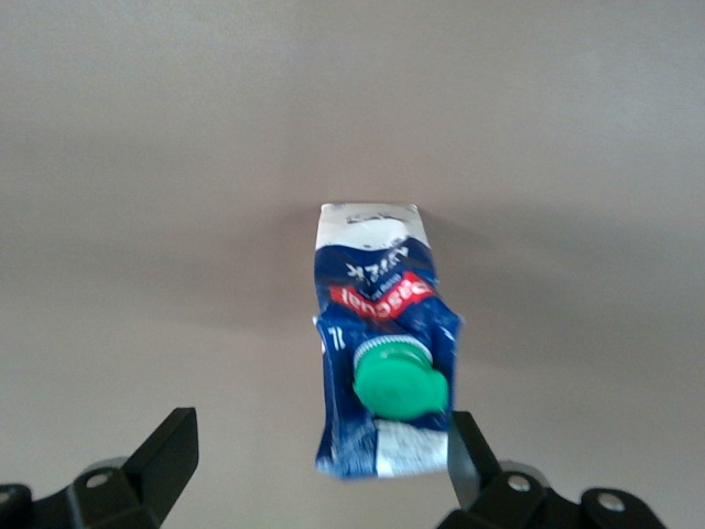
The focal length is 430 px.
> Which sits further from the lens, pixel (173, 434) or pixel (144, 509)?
Pixel (173, 434) is further.
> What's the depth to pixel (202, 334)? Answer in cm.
The camera is 37.3cm from pixel (202, 334).
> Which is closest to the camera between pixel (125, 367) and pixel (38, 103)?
Pixel (38, 103) is nearer.
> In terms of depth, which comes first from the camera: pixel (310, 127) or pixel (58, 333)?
It looks like pixel (310, 127) is nearer.
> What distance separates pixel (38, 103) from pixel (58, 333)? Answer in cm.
Best guess: 19.6cm.
